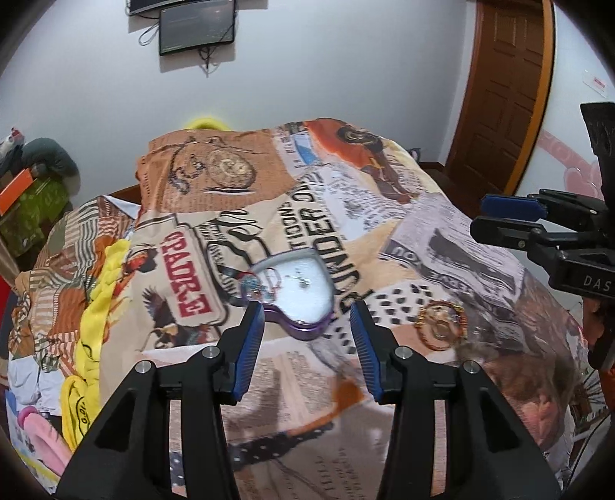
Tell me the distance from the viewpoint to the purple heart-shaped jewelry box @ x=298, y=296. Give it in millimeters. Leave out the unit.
240
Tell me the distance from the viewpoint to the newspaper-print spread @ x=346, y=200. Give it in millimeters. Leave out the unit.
389
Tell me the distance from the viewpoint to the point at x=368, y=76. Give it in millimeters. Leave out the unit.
1238
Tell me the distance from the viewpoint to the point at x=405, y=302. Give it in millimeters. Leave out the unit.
224
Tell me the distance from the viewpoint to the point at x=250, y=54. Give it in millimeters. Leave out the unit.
938
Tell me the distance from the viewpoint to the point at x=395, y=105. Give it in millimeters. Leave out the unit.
1455
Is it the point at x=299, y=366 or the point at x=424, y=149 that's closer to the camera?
point at x=299, y=366
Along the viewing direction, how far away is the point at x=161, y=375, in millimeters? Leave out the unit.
64
